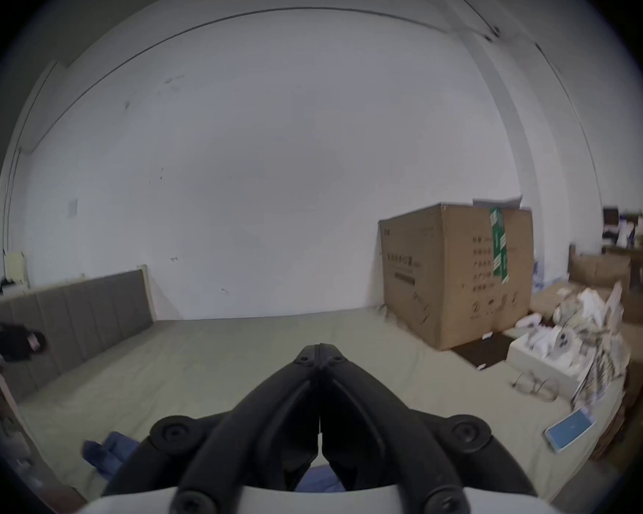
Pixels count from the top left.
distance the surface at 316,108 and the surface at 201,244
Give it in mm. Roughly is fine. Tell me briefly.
It comes to 1079 millimeters.
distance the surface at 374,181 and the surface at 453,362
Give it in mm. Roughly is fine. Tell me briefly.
It comes to 999 millimeters.
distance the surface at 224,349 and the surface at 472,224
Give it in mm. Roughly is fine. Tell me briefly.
It comes to 1020 millimeters.
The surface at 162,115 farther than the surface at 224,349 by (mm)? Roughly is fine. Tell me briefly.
It's 268 millimeters farther away.
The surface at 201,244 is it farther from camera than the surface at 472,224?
Yes.
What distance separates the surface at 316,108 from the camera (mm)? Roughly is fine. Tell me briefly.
I'd estimate 1094 millimeters.
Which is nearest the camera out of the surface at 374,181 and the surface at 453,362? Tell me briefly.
The surface at 453,362 is nearer.
